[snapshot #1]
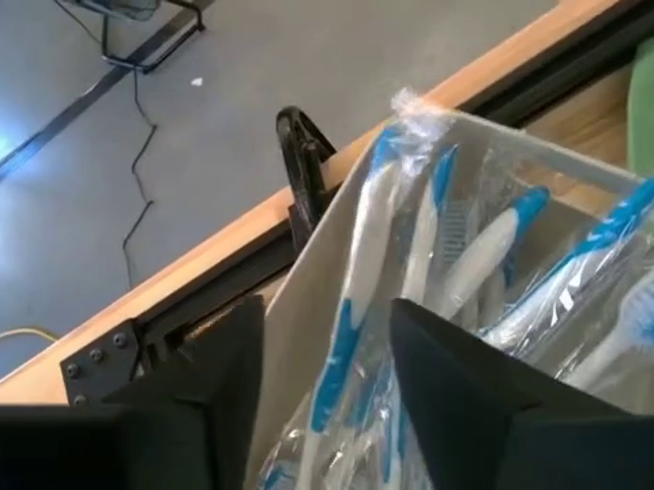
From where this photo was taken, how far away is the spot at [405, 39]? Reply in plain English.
It's roughly 1213 mm from the lens.
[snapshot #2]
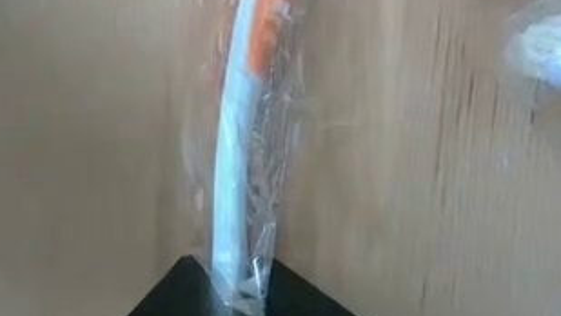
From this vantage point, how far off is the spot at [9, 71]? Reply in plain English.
The camera is 92 mm from the spot at [9, 71].
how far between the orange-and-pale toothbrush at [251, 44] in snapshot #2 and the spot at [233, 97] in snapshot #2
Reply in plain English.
Straight line: 9 mm.
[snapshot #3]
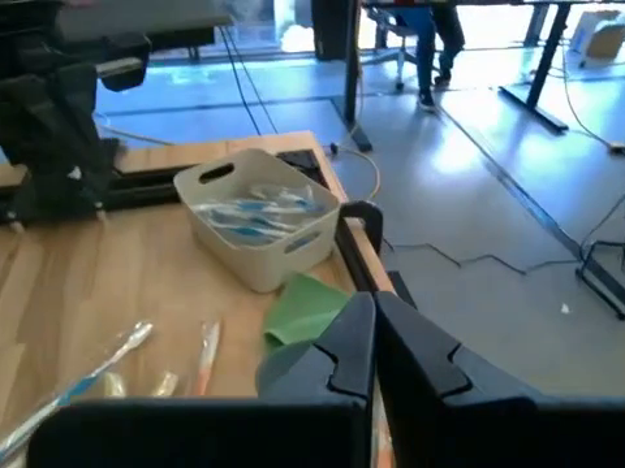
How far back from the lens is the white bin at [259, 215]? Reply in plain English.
Its depth is about 545 mm.
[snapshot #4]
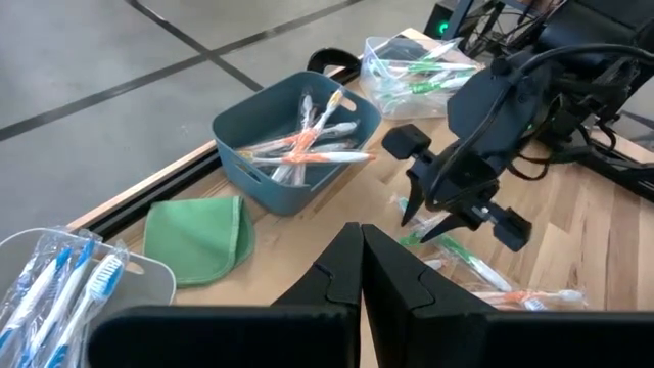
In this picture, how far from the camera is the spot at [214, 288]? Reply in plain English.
I'd say 340 mm.
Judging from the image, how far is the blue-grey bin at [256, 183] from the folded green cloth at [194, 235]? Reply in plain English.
About 86 mm apart.
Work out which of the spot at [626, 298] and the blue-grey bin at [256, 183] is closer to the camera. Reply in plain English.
The closer one is the blue-grey bin at [256, 183].
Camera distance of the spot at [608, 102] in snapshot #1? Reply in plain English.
It's roughly 203 mm from the lens.
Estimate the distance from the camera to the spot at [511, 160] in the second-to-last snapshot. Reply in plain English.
It's 2384 mm away.
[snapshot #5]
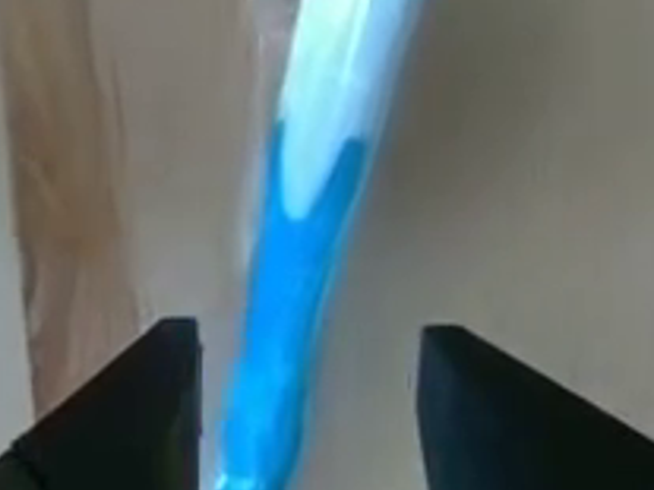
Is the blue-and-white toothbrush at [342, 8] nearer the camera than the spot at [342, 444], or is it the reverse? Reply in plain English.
Should be the blue-and-white toothbrush at [342, 8].
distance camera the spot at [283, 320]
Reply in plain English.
135 mm, roughly.
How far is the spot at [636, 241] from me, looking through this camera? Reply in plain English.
About 145 mm from the camera.
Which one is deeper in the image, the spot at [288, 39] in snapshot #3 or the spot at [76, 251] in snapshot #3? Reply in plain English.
Looks like the spot at [288, 39] in snapshot #3.
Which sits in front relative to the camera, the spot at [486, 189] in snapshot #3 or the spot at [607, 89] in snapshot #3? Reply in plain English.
It looks like the spot at [486, 189] in snapshot #3 is nearer.
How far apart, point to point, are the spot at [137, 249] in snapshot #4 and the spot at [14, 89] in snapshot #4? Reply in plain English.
About 1873 mm, straight-line.
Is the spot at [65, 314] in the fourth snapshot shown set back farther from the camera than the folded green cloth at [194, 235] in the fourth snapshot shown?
no
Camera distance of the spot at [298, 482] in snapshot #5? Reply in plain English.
It's roughly 149 mm from the lens.
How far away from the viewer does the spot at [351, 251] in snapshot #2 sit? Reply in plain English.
I'd say 109 mm.
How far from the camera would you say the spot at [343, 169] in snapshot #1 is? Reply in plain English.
About 228 mm.
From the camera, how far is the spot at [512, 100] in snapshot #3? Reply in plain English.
About 3059 mm.
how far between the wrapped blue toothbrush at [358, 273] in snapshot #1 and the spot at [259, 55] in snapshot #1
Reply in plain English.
1373 mm
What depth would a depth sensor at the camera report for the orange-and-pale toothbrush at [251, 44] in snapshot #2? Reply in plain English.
102 mm or so.
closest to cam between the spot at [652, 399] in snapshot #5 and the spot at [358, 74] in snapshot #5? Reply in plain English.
The spot at [358, 74] in snapshot #5 is the nearer one.
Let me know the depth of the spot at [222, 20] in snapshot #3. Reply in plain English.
The camera is 939 mm from the spot at [222, 20] in snapshot #3.
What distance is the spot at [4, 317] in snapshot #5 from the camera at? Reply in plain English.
Approximately 133 mm.
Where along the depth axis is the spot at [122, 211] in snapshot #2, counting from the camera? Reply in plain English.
97 mm.
